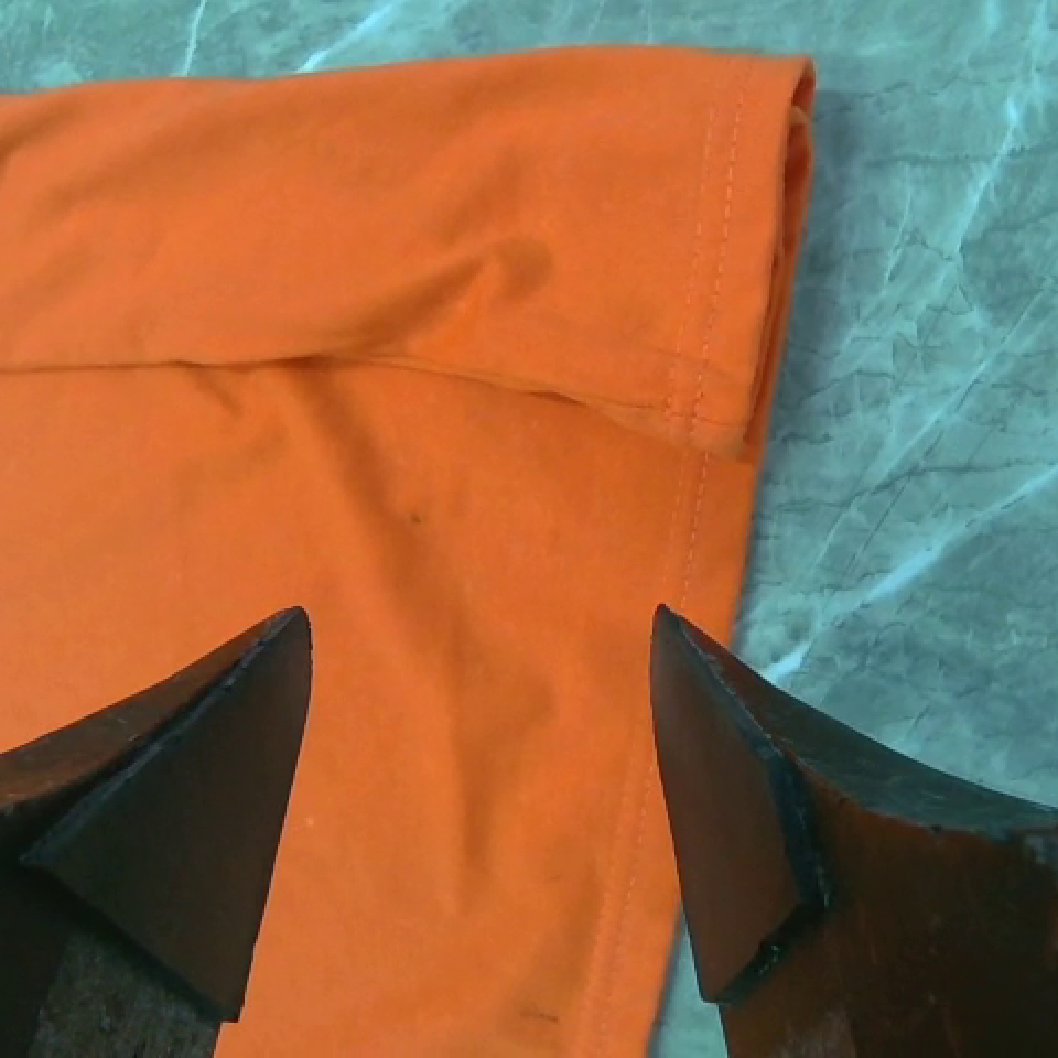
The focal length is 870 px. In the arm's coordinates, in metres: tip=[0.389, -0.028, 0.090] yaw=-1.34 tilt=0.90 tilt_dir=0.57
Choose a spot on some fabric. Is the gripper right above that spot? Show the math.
Fabric: at (397, 351)
Going straight down, the gripper lands at: (605, 585)
Gap right in the image ≈ -0.056 m
Gap up in the image ≈ 0.062 m
Image right, in the arm's axes = (cos(yaw), sin(yaw)) = (cos(-1.34), sin(-1.34)) = (0.229, -0.973)
Image up, in the arm's axes = (-sin(yaw), cos(yaw)) = (0.973, 0.229)
Move = gap right * image right + gap up * image up = -0.056 * (0.229, -0.973) + 0.062 * (0.973, 0.229) = (0.048, 0.069) m
New position = tip + move = (0.389, -0.028) + (0.048, 0.069) = (0.437, 0.041) m
Length of the move = sqrt(0.048^2 + 0.069^2) = 0.084 m
Lined up (within 0.02 m)? 0.084 >= 0.02, so no
